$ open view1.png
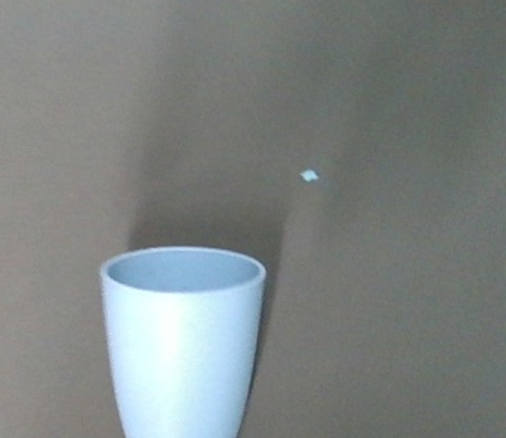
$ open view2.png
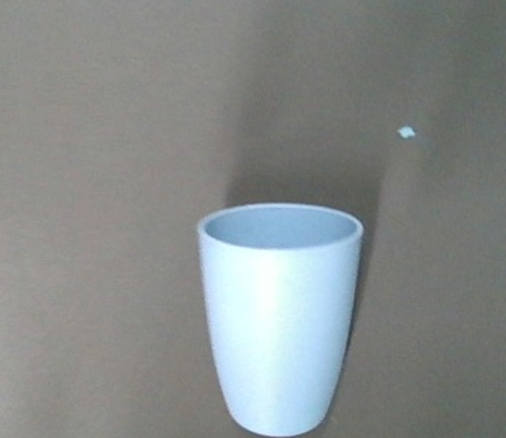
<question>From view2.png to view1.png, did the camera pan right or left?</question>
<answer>right</answer>
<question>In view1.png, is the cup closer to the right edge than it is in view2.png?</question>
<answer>no</answer>
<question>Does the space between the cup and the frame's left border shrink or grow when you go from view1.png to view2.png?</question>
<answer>grow</answer>
